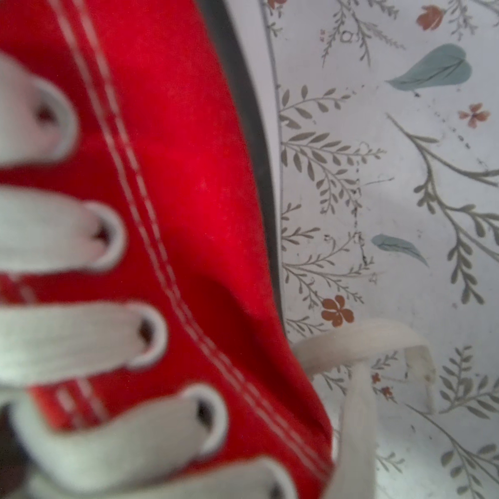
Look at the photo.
- how far left or right do the fingers have to go to be in line with the red shoe
- left by 2.7cm
- what depth is the red shoe at
- about 5.3cm
